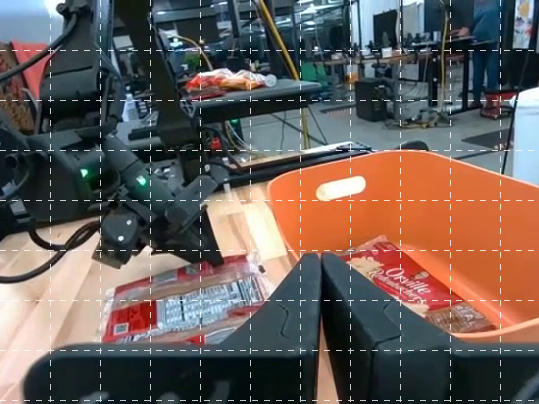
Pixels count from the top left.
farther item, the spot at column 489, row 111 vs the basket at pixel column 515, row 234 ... The spot at column 489, row 111.
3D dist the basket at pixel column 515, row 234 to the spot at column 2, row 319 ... 54.8cm.
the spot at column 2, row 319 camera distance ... 44.0cm.
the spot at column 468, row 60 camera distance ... 329.1cm.
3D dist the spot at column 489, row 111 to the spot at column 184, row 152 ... 352.1cm.
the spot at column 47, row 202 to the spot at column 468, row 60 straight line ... 383.5cm.
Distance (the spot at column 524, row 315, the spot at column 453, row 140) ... 297.2cm.
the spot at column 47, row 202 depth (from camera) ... 33.7cm.
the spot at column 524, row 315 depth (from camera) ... 28.2cm.
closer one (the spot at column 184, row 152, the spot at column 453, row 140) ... The spot at column 184, row 152.
